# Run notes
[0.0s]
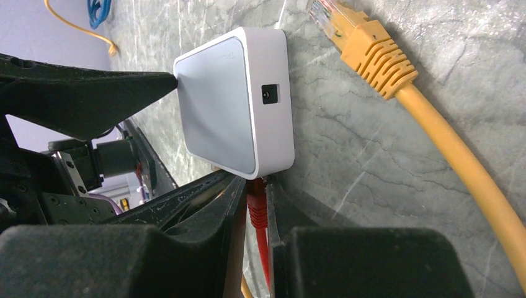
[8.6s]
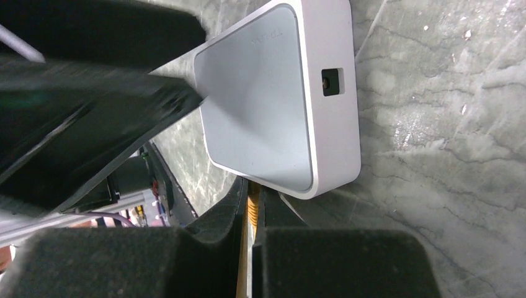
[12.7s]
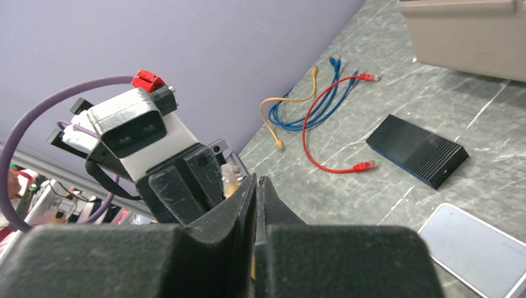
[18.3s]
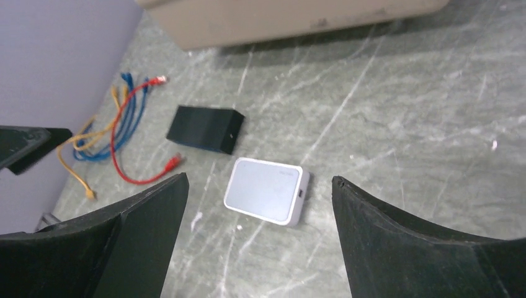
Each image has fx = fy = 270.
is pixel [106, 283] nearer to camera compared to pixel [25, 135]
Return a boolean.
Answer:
true
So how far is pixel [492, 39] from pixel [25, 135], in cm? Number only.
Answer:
46.6
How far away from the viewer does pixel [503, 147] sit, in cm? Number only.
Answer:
23.7
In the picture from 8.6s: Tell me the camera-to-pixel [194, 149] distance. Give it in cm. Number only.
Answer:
27.0
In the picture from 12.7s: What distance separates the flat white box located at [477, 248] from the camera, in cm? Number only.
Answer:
29.6
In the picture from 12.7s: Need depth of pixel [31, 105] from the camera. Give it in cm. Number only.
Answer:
63.0
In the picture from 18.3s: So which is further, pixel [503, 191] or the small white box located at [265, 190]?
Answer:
small white box located at [265, 190]
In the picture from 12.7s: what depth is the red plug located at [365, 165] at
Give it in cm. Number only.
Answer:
47.3
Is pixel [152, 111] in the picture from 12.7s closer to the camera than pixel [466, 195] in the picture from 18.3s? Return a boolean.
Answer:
true
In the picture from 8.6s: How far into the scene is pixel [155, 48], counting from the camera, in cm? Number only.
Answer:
13.1
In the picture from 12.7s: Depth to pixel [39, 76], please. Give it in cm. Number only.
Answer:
61.5
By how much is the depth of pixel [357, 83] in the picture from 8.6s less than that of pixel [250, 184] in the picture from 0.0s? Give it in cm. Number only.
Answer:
4.9
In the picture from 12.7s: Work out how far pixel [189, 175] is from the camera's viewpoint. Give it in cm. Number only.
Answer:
20.6
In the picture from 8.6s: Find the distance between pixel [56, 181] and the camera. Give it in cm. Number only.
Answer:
10.9
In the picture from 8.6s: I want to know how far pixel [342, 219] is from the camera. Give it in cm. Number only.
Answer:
11.4
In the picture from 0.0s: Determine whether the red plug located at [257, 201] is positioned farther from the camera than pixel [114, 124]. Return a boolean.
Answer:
false
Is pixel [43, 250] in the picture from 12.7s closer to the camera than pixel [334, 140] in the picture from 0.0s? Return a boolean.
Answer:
true
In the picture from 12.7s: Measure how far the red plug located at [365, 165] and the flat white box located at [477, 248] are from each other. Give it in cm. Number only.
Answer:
20.4
